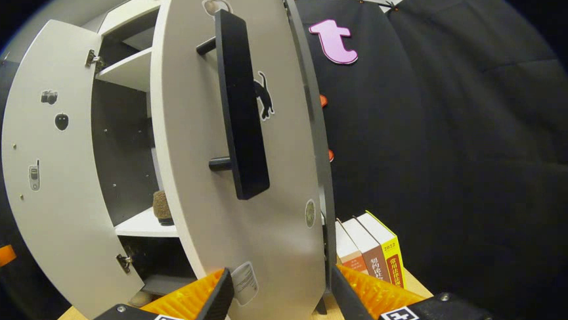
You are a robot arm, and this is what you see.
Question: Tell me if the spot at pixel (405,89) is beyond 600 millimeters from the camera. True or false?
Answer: True

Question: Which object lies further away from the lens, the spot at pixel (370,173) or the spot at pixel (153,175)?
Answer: The spot at pixel (370,173)

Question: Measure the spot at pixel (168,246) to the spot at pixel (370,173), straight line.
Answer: 879 millimeters

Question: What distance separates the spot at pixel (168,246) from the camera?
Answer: 632 millimeters

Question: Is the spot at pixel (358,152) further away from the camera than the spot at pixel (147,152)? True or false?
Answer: True

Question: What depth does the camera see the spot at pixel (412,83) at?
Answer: 848 millimeters

